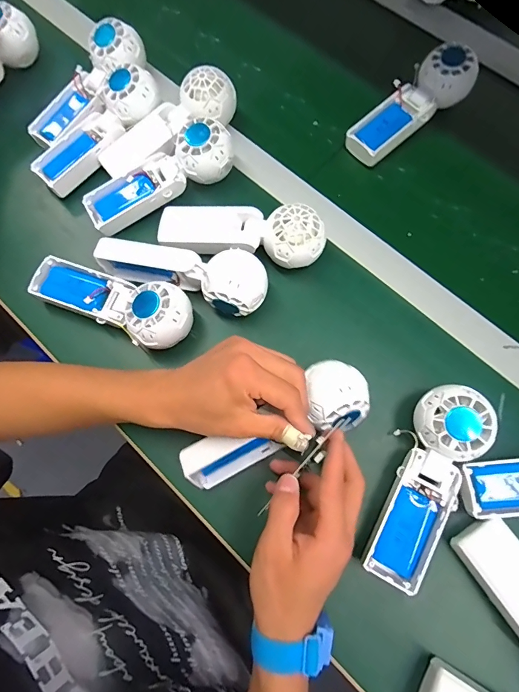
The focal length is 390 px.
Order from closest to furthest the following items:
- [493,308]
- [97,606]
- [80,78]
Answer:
[97,606] → [493,308] → [80,78]

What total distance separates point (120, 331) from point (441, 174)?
0.416m

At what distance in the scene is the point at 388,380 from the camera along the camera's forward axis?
40.1cm

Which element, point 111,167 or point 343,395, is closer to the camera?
point 343,395

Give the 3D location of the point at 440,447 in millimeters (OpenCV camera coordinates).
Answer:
(153, 86, 330)

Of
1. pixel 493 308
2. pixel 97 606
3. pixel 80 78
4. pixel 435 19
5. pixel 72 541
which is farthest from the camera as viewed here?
pixel 435 19

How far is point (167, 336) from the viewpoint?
0.367m

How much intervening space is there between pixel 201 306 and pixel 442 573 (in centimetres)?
34.0

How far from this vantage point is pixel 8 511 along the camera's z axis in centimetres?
31.7

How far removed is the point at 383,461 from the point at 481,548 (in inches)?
3.95

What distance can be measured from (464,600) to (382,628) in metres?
0.077

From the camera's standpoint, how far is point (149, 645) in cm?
28.3

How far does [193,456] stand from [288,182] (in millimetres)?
313

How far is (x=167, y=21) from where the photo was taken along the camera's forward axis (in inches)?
21.51

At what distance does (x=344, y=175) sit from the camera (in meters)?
0.471

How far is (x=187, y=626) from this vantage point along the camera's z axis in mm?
330

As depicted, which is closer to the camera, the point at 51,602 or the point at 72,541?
the point at 51,602

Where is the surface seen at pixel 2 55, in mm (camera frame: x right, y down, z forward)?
(-319, -359, 485)

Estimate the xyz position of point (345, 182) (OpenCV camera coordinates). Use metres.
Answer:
(0.103, -0.195, 0.467)

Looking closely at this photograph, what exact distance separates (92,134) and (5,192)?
0.141 m

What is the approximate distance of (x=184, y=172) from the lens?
430 millimetres

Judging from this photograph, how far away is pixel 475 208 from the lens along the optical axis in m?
0.454

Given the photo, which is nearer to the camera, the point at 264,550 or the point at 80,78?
the point at 264,550
